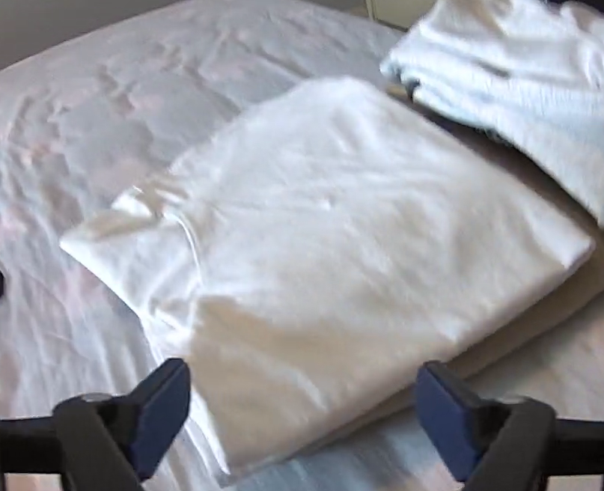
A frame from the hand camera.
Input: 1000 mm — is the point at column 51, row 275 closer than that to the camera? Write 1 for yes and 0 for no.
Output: 1
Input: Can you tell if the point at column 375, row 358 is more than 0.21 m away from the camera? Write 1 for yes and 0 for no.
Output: 1
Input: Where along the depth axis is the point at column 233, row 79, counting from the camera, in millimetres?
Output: I'd estimate 763 mm.
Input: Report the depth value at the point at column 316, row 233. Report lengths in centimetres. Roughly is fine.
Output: Around 35 cm.
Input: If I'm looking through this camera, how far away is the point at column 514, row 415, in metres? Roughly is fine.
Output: It's about 0.09 m away.
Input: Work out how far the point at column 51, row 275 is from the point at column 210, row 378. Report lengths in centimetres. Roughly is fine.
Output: 29 cm
